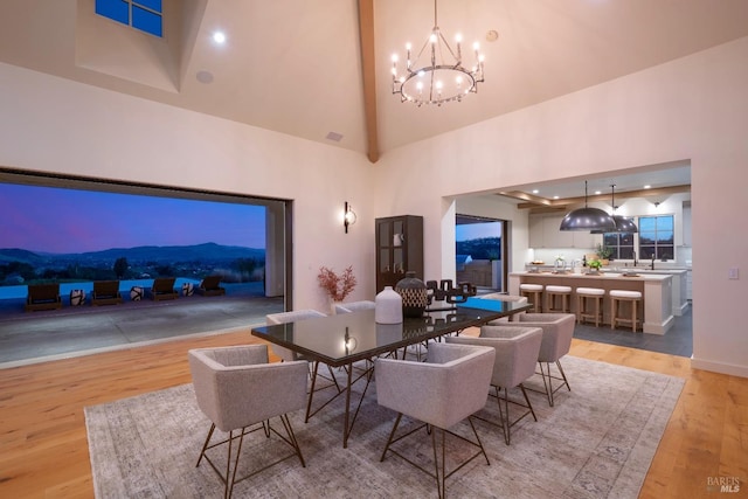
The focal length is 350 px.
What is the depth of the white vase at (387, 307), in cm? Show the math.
Edge pixels: (388, 286), (388, 324)
Actual size ≈ 29.8 cm
Apparent size = 324 − 286 = 38 px
Distance = focal length × actual size / apparent size = 350 × 29.8 / 38 = 274.5 cm
